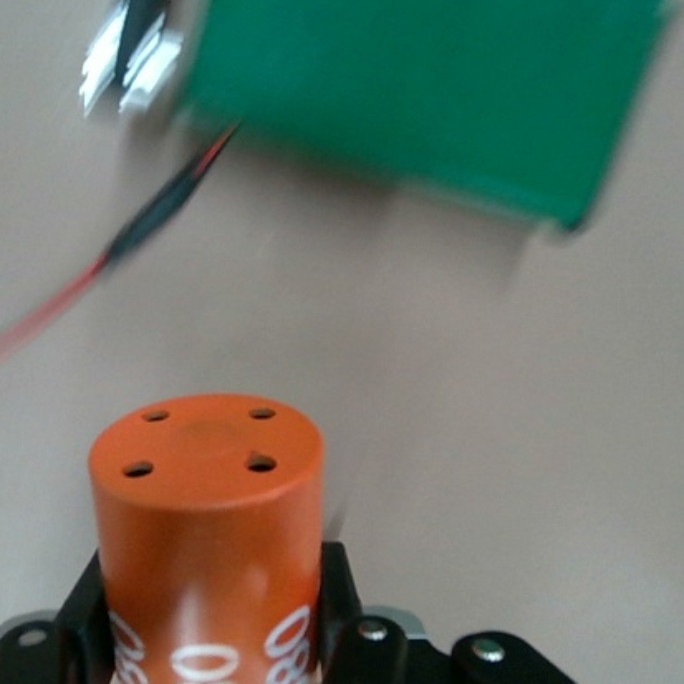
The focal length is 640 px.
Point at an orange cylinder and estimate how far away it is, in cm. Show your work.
Location: (207, 481)
Opposite edges: (101, 559), (318, 559)
Size in pixels = 318 - 101 = 217 px
Physical size ≈ 4.2 cm
Distance from the camera = focal length * physical size / size in pixels = 640 * 4.2 / 217 = 12.4 cm
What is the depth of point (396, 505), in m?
0.331
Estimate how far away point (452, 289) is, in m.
0.304
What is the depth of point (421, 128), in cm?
21.8
